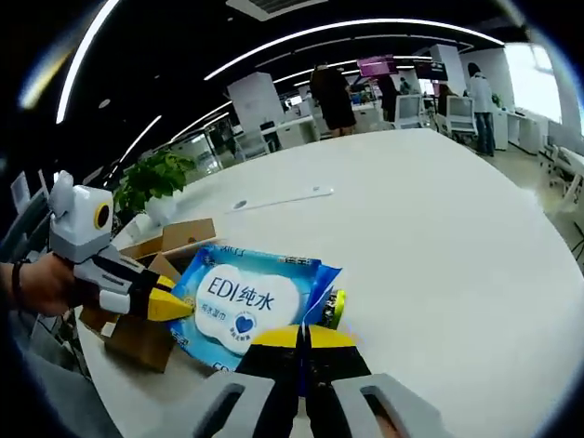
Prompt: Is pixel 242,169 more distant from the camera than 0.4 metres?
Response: Yes.

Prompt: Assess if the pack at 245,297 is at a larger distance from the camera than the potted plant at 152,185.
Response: No.

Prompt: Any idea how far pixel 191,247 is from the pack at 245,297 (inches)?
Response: 8.3

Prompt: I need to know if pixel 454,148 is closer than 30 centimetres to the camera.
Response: No.

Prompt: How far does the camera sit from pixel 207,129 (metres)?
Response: 5.191

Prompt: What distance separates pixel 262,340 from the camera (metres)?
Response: 0.082

